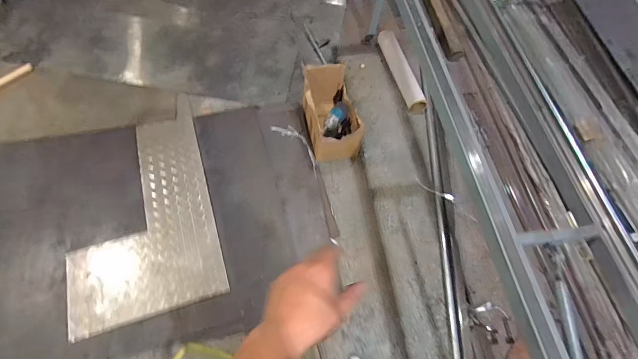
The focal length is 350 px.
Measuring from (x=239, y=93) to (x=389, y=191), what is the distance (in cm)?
93.1

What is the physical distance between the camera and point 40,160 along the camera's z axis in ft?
4.90

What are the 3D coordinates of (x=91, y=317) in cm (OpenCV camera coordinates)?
(-78.2, 47.3, 118.7)

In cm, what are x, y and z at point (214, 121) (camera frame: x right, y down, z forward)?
(-49.8, -27.7, 165.6)

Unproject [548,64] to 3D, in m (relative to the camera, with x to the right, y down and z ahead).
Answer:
(1.276, -0.639, 1.921)

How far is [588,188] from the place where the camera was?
84.2cm

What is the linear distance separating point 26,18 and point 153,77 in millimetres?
861

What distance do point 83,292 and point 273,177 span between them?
2.625 ft

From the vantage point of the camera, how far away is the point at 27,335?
45.84 inches

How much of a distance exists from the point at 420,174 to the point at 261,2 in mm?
1581

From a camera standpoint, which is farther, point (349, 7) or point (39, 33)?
point (349, 7)

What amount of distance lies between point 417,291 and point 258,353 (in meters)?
1.12

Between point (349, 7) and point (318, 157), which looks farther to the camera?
point (349, 7)

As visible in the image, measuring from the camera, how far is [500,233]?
77.6 centimetres

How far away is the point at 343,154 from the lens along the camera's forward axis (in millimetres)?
1518

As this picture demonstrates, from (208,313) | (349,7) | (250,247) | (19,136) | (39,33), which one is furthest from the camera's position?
(349,7)

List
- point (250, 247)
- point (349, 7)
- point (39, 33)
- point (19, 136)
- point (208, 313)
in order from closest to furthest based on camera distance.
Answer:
point (208, 313) → point (250, 247) → point (19, 136) → point (39, 33) → point (349, 7)

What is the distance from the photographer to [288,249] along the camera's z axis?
135.6cm

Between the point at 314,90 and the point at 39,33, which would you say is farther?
the point at 39,33

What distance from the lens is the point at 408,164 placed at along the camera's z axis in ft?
5.29

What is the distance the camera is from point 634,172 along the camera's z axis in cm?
152.8

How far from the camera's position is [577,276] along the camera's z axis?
1.38 m

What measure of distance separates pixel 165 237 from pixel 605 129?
6.820 ft
